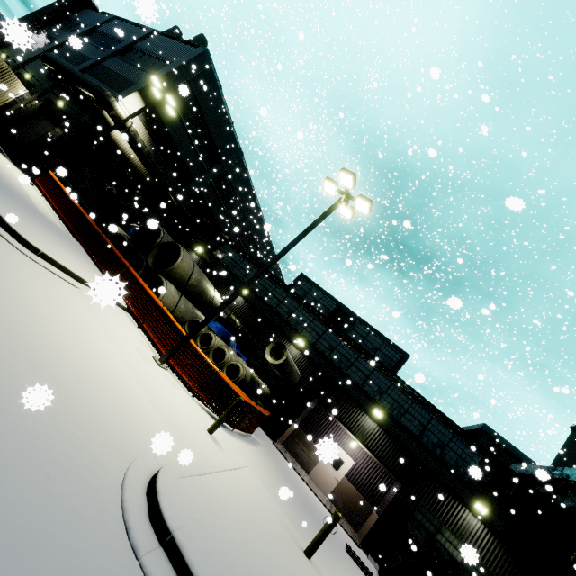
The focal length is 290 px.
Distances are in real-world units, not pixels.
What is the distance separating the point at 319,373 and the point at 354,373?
7.17 feet

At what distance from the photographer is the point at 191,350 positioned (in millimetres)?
10484

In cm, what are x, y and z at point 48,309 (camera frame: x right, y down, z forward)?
(-539, 48, 647)

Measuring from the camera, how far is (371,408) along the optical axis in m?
16.6

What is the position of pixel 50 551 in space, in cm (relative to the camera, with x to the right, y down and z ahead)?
(-220, 244, 267)

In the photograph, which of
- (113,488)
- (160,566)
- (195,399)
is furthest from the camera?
(195,399)

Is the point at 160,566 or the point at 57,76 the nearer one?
the point at 160,566

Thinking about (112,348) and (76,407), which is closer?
(76,407)

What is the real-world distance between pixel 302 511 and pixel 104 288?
12327 millimetres

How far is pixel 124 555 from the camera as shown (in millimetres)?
3258

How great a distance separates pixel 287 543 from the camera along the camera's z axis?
6.57 metres

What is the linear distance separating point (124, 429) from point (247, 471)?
434cm

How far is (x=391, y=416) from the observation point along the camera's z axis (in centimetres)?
1627

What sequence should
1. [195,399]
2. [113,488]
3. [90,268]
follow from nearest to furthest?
[113,488] < [195,399] < [90,268]

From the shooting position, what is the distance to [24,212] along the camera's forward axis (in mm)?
10086

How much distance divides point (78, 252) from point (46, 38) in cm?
3233

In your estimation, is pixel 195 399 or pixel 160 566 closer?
pixel 160 566

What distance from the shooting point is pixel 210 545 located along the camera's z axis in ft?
13.7

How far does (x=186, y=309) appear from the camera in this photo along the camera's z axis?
15984mm

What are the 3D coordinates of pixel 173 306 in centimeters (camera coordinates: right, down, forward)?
(-590, 95, 1480)

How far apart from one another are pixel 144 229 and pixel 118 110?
27.9 feet

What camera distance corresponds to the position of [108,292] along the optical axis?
3.68 ft

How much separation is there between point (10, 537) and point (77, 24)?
44.3 meters
